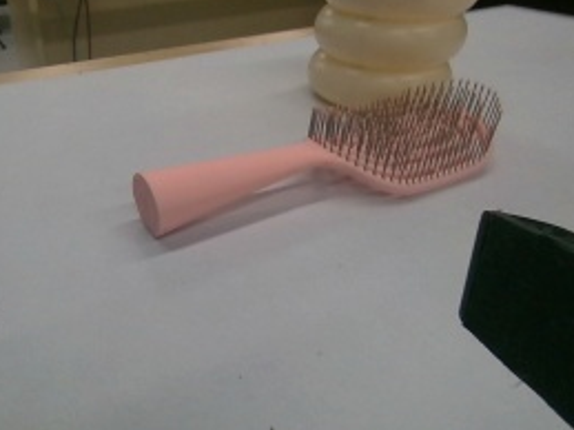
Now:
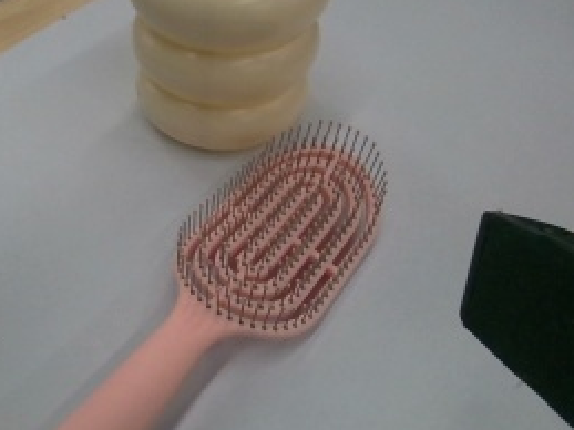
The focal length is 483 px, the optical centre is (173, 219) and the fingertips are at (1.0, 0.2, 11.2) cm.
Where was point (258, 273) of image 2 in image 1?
[370, 153]
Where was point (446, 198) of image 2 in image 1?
[557, 158]
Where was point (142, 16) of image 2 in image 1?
out of view
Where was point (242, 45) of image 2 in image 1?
[398, 11]
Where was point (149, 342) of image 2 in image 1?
[271, 150]
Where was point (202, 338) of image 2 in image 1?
[311, 156]
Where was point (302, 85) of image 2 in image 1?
[445, 70]
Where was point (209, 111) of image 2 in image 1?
[362, 73]
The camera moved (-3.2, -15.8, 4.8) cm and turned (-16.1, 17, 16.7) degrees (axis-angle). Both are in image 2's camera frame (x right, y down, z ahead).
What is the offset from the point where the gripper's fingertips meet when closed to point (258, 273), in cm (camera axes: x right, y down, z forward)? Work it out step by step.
In image 1: (370, 153)
Lens distortion: small
Without the rotation = (370, 153) rotated by (16.1, -17, -16.7) degrees = (181, -20)
Shift in y = -20 − 273 = -293 px
Pixels from centre = -20 − 219 = -239 px
Depth = (focal length × move down − pixels from centre × move ahead) / shift = (483 × (-15.8) − (-239) × 4.8) / (-293) = (-7631.4 − (-1147.2)) / (-293) = -6484.2 / (-293) = 22.1 cm
Right of the camera = (x − centre x) × depth / focal length = (258 − 173) × 22.1 / 483 = 3.9 cm
Down from the camera = (y − centre y) × depth / focal length = (273 − 219) × 22.1 / 483 = 2.5 cm
Offset = (right, down, depth) − fingertips = (3.9, 2.5, 22.1) − (1.0, 0.2, 11.2) = (2.9, 2.3, 10.9) cm
If I closed now, would that point be between the fingertips? no
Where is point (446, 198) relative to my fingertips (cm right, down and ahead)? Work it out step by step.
In image 1: (557, 158)
Lens distortion: small
Without the rotation = (557, 158) rotated by (16.1, -17, -16.7) degrees = (341, -50)
Shift in y = -50 − 198 = -248 px
Pixels from centre = -50 − 219 = -269 px
Depth = (focal length × move down − pixels from centre × move ahead) / shift = (483 × (-15.8) − (-269) × 4.8) / (-248) = (-7631.4 − (-1291.2)) / (-248) = -6340.2 / (-248) = 25.6 cm
Right of the camera ≈ 14.6 cm
Down from the camera ≈ -1.2 cm
Offset = (right, down, depth) − fingertips = (14.6, -1.2, 25.6) − (1.0, 0.2, 11.2) = (13.6, -1.4, 14.4) cm
If I closed now, would that point be between the fingertips? no
